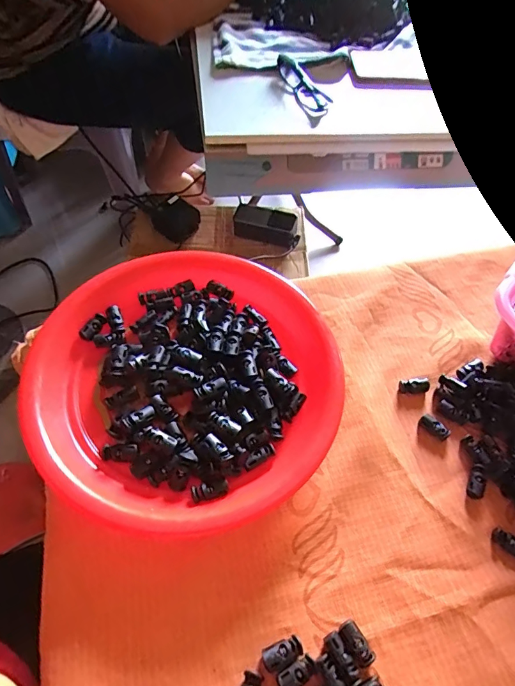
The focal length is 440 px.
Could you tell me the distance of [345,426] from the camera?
15.19 inches

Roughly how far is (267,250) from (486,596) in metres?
0.740

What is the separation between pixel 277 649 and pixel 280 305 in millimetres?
272

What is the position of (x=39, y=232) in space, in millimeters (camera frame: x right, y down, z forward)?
(-601, -303, 1207)

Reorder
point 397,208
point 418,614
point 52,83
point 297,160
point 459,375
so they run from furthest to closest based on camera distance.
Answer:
point 397,208 > point 52,83 > point 297,160 > point 459,375 > point 418,614

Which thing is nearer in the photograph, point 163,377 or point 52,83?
point 163,377

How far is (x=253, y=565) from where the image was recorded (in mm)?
324

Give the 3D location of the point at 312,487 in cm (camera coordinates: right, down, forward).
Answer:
(4.5, 11.8, 35.8)

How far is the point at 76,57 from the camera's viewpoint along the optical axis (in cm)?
93.5

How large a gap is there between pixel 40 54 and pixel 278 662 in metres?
1.089

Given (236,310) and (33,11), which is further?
(33,11)

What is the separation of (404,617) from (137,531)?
200 millimetres

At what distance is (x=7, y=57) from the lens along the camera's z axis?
2.780 feet

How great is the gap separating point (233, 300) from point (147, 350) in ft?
0.327

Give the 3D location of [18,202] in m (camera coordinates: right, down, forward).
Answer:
(-0.662, -0.388, 1.213)

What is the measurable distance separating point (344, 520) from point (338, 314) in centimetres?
20.3

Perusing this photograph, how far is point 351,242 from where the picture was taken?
1226 millimetres

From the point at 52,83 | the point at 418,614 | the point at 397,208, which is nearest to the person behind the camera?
the point at 418,614

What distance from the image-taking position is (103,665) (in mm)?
286

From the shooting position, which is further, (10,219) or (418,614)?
(10,219)

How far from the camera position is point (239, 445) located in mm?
340

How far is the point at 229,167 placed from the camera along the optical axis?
0.700 metres

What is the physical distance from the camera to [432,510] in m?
0.357
